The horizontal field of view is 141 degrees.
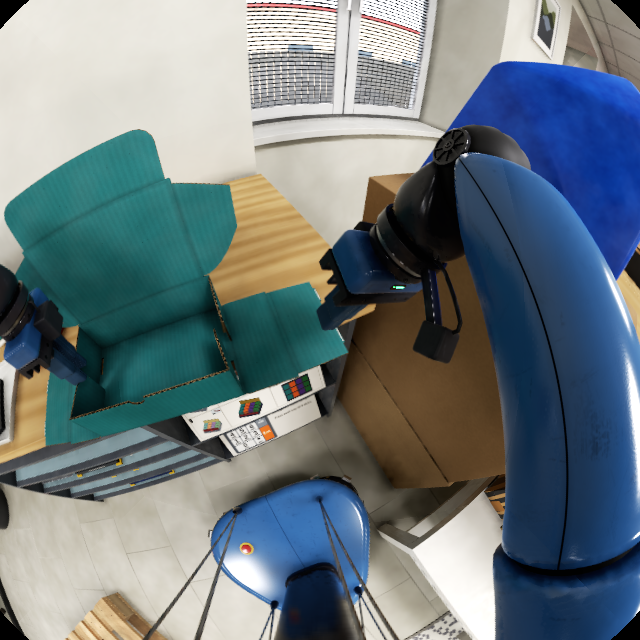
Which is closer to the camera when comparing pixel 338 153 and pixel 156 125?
pixel 156 125

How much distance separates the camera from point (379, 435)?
893 millimetres

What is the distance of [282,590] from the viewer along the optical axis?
1.694 feet

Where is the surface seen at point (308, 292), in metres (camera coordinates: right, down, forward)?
(-0.019, -0.046, 0.438)

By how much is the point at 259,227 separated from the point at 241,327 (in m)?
0.275

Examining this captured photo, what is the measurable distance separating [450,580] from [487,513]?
243 millimetres

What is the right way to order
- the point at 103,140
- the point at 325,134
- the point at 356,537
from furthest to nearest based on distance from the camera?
the point at 325,134
the point at 356,537
the point at 103,140

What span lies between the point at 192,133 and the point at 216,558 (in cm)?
133.9

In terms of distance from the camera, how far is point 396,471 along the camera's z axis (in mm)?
865

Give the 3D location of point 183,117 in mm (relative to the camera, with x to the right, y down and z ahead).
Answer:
(-377, -559, 496)

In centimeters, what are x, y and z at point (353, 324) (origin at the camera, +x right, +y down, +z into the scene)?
(7.1, 1.0, 55.3)

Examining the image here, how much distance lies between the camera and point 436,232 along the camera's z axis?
0.157 meters

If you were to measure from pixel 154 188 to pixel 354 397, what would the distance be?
3.112ft

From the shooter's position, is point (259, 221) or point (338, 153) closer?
point (259, 221)

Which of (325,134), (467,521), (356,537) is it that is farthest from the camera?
(325,134)

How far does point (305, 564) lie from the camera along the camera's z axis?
58.4 centimetres

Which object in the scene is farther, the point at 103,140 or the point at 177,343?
the point at 103,140

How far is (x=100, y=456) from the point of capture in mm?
484

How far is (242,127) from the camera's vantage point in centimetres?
60.8

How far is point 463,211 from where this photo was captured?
0.115 meters

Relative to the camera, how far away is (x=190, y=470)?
903mm

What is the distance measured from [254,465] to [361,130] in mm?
1608

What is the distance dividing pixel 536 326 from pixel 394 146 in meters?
1.491
